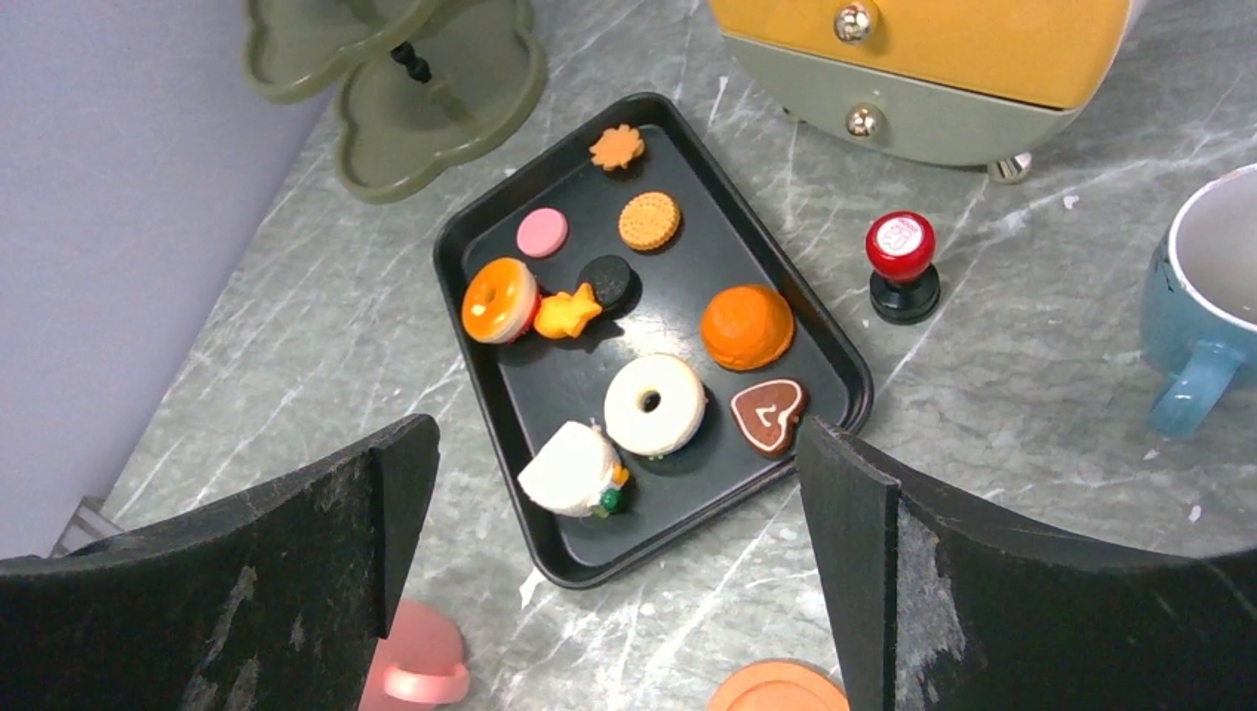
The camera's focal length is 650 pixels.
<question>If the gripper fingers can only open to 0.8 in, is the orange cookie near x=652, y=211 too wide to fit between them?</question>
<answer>Yep</answer>
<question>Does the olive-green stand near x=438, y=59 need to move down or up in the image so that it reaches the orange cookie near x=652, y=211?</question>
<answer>Down</answer>
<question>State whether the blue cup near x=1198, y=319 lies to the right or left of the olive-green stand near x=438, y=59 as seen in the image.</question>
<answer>Right</answer>
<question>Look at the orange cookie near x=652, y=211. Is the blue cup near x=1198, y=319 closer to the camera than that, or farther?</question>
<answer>Closer</answer>
